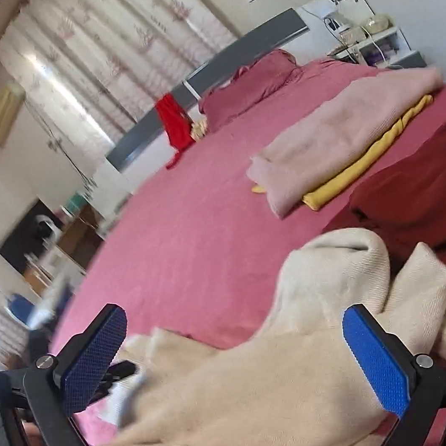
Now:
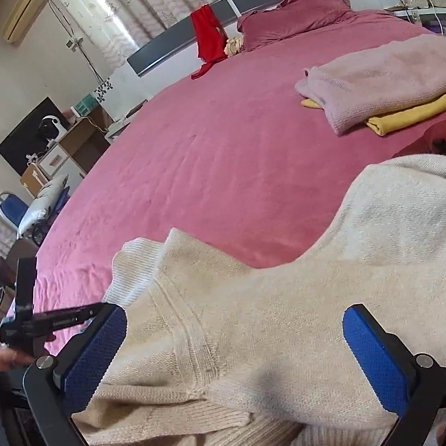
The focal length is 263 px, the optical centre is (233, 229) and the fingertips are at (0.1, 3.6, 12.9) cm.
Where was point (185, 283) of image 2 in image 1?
[169, 369]
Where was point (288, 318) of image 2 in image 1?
[243, 386]
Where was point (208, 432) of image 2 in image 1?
out of view
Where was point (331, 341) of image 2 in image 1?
[272, 399]
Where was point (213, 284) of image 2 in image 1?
[190, 367]
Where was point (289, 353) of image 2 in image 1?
[242, 412]
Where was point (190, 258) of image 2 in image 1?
[172, 351]
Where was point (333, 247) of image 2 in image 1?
[276, 324]
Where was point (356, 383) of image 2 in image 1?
[290, 430]
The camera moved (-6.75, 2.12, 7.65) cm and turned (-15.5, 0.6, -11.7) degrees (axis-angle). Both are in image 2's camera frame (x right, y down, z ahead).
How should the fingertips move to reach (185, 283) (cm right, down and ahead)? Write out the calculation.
Match in image 1: (169, 369)
Lens distortion: too large to triangulate
Depth ≈ 29.2 cm
Right of the camera ≈ -5.5 cm
Down from the camera ≈ 6.2 cm
Offset = (right, down, depth) - fingertips = (-5.5, 6.2, 29.2) - (0.1, 3.6, 12.9) = (-5.6, 2.6, 16.3) cm
Between the fingers? no
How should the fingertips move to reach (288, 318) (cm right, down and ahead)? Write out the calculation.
Match in image 1: (243, 386)
Lens distortion: too large to triangulate
Depth ≈ 20.5 cm
Right of the camera ≈ 4.5 cm
Down from the camera ≈ 7.4 cm
Offset = (right, down, depth) - fingertips = (4.5, 7.4, 20.5) - (0.1, 3.6, 12.9) = (4.4, 3.8, 7.6) cm
Between the fingers? no
